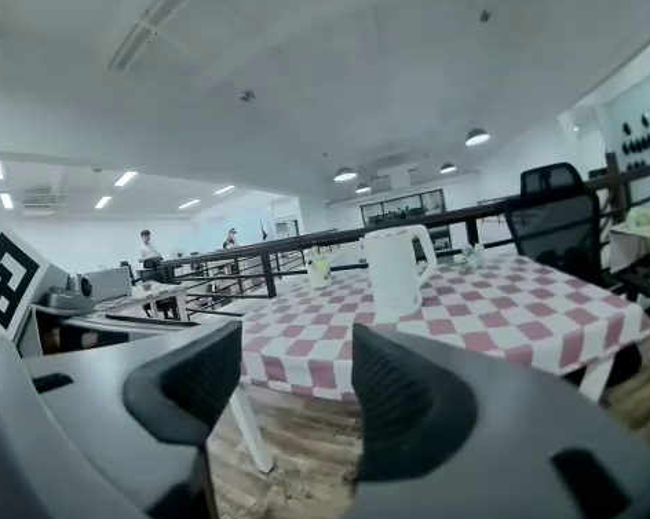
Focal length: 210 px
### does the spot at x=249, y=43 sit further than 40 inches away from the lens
Yes.

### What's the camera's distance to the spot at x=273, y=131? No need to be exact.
Approx. 379 centimetres.

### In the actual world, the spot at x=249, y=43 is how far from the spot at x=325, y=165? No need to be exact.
Approx. 441 centimetres.

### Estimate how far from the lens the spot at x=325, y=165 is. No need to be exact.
Approx. 596 centimetres.

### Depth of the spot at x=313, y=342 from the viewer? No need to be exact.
Approx. 56 centimetres.

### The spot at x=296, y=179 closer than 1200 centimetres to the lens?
Yes.

